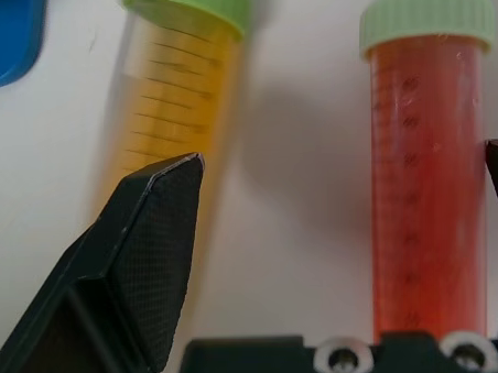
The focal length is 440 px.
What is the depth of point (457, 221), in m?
0.089
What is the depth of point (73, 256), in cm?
6.3
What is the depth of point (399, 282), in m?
0.095
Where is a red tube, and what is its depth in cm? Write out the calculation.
Location: (426, 180)
Edges: (371, 163), (484, 163)
Apparent span = 484 - 371 = 113 px
True span ~ 2.6 cm
Depth = focal length * true span / apparent span = 440 * 2.6 / 113 = 10.1 cm
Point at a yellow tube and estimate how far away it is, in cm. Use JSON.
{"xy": [169, 72], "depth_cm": 11.5}
